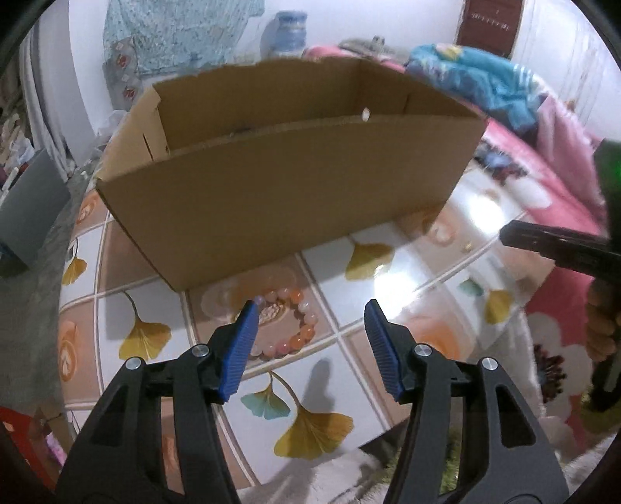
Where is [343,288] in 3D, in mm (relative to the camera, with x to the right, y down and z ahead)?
(23, 31, 175)

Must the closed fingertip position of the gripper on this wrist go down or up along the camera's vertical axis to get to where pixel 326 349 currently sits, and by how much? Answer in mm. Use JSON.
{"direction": "down", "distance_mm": 33}

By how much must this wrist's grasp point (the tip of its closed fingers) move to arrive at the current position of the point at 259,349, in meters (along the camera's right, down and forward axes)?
(-0.035, 0.033, 0.014)

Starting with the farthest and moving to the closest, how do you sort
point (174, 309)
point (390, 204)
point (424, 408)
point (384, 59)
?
point (384, 59) > point (390, 204) > point (174, 309) > point (424, 408)

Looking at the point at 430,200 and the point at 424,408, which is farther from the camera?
the point at 430,200

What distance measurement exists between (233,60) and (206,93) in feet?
6.256

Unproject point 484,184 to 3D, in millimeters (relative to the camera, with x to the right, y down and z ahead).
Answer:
(228, -83, 249)

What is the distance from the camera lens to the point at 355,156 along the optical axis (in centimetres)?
12.8

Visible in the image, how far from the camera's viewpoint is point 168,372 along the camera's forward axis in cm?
6.5

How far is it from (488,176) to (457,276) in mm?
190

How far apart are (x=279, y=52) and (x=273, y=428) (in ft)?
6.941

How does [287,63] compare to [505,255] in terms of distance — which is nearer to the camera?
[505,255]

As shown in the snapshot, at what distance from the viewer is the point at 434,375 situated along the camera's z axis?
6.1cm

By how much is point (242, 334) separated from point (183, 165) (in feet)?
0.252

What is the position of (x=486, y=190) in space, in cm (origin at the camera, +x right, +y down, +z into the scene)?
(22.5, -7.3, 24.3)

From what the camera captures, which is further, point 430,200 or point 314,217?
point 430,200

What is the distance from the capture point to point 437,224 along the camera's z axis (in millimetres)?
221

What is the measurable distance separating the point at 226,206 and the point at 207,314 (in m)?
0.084

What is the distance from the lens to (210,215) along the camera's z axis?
0.119 meters

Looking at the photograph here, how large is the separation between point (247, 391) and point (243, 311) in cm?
6.6

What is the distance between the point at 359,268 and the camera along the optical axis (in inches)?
7.32

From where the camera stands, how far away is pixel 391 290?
6.91 inches

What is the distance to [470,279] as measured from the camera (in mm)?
184

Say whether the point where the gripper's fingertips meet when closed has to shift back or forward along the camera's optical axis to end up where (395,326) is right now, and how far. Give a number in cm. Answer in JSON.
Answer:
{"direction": "back", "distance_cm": 4.0}

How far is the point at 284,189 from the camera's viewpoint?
0.128 metres

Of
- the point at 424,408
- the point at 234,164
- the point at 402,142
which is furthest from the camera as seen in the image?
the point at 402,142

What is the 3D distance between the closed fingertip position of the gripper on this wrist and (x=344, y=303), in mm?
44
